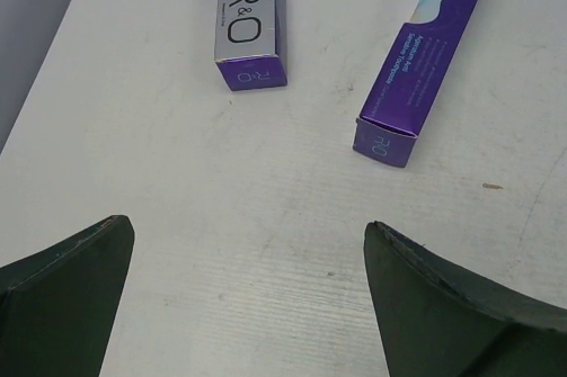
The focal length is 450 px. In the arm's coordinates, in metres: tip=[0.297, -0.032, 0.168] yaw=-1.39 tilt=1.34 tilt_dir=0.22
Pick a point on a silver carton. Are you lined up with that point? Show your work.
Silver carton: pixel (251, 0)
Where the gripper would land if lowered vertically: (293, 308)
Offset right in the picture ~ -0.025 m
Offset up in the picture ~ 0.226 m
Picture right, in the arm's axes = (cos(yaw), sin(yaw)) = (cos(-1.39), sin(-1.39)) = (0.180, -0.984)
Picture up, in the arm's axes = (-sin(yaw), cos(yaw)) = (0.984, 0.180)
Move = offset right * picture right + offset up * picture up = -0.025 * (0.180, -0.984) + 0.226 * (0.984, 0.180) = (0.218, 0.065) m
Goal = tip + move = (0.297, -0.032) + (0.218, 0.065) = (0.515, 0.033) m
Length of the move = sqrt(0.218**2 + 0.065**2) = 0.227 m
Lined up (within 0.02 m)? 0.227 >= 0.02, so no
